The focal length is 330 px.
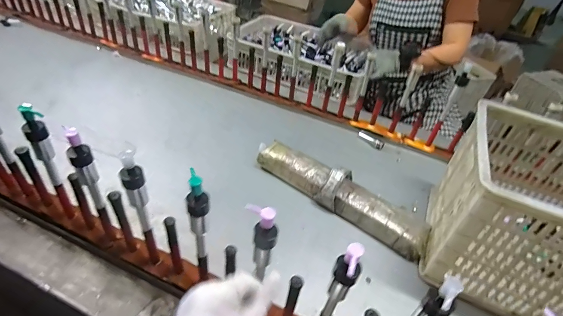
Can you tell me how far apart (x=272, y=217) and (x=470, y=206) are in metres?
0.343

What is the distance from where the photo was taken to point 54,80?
0.975m

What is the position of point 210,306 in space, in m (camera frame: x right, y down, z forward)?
(-0.072, 0.152, 0.334)

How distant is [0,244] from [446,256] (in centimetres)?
78.4

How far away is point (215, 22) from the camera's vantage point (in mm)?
1318

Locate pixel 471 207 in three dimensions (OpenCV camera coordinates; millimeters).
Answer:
(298, 78, 512)

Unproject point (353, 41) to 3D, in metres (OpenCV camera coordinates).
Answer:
(0.290, -0.470, 1.323)

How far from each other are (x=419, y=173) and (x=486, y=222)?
368 mm

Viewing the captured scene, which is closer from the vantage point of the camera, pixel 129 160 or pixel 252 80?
pixel 129 160

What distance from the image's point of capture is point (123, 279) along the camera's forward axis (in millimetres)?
570

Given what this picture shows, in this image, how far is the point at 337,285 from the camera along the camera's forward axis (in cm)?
38.9

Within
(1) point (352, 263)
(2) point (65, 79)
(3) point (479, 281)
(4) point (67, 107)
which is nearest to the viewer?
(1) point (352, 263)

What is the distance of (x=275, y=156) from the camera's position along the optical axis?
0.780m

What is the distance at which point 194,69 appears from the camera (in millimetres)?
1083

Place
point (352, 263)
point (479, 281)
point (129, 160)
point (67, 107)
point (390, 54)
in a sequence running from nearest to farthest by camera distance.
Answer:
point (352, 263)
point (129, 160)
point (479, 281)
point (67, 107)
point (390, 54)

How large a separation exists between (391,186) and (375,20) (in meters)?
0.671

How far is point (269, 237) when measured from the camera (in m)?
0.392

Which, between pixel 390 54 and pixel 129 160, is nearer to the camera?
pixel 129 160

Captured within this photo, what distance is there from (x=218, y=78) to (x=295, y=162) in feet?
1.535

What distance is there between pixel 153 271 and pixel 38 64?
0.887m

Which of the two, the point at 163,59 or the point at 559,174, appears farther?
the point at 163,59

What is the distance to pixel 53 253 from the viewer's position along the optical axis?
58.3 cm

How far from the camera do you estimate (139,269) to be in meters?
0.577
